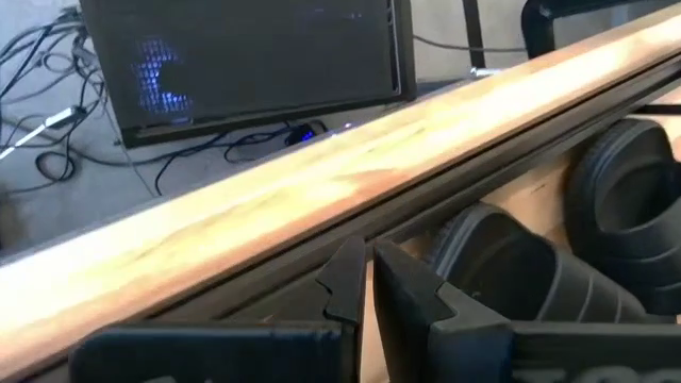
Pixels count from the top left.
Query: Which of these two is further from the camera: point <294, 231>, point <411, 334>?
Result: The farther one is point <294, 231>.
Query: What distance is there between point <265, 276> and point <294, 231>?
Result: About 0.026 metres apart.
Query: Find which of point <268, 271> and point <218, 92> lies farther from the camera.
Result: Point <218, 92>, by depth.
Query: So which is further, point <369, 343> or point <60, 282>?
Result: Point <369, 343> is the more distant one.
Query: What's the z-distance of point <265, 276> from the camera?
Result: I'd say 0.148 metres.
Query: Find the distance between point <369, 343> and point <218, 92>.
Result: Somewhere around 0.398 metres.
